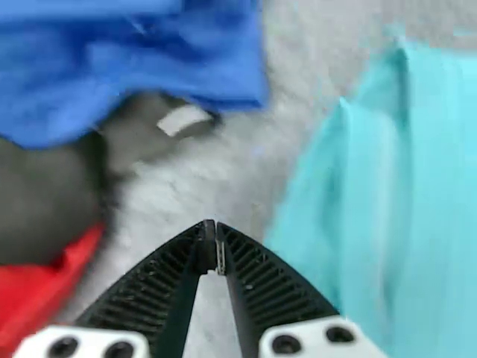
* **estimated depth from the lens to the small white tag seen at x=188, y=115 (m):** 0.138
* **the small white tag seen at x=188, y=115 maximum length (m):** 0.018
